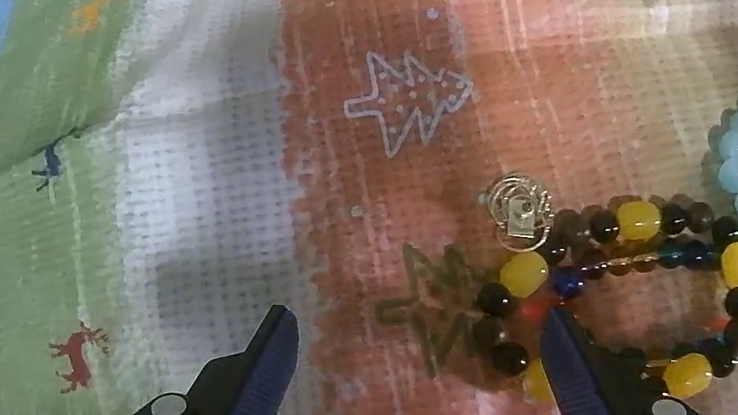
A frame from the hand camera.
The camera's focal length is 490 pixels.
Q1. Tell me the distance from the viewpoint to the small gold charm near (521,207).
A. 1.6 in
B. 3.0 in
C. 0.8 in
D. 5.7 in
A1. D. 5.7 in

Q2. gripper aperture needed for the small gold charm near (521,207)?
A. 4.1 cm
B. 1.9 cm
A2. B. 1.9 cm

